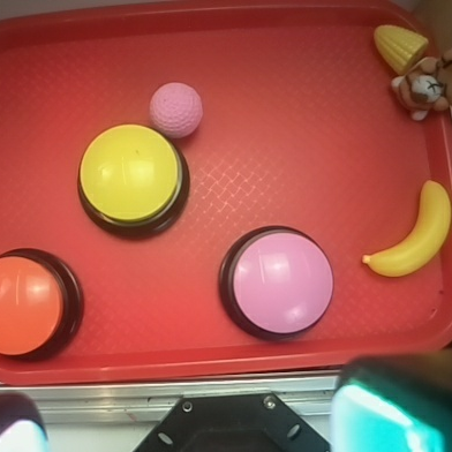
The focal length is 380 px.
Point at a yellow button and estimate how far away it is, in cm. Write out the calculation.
Pixel: (132, 175)
Edge pixels: (80, 174), (179, 174)
Size in pixels = 179 - 80 = 99 px
True size ≈ 7.3 cm
Depth = focal length · true size / size in pixels = 380 · 7.3 / 99 = 28.0 cm
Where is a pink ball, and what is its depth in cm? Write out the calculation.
Pixel: (178, 110)
Edge pixels: (164, 134), (188, 85)
Size in pixels = √((188 - 164)² + (134 - 85)²) = 55 px
True size ≈ 4.1 cm
Depth = focal length · true size / size in pixels = 380 · 4.1 / 55 = 28.3 cm
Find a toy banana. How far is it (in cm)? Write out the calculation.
Pixel: (413, 236)
Edge pixels: (382, 276), (449, 196)
Size in pixels = √((449 - 382)² + (276 - 196)²) = 104 px
True size ≈ 8.2 cm
Depth = focal length · true size / size in pixels = 380 · 8.2 / 104 = 30.0 cm
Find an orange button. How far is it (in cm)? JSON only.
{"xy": [17, 304], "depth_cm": 27.5}
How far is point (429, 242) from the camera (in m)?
0.281
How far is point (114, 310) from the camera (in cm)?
30.0
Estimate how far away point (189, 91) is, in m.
0.284
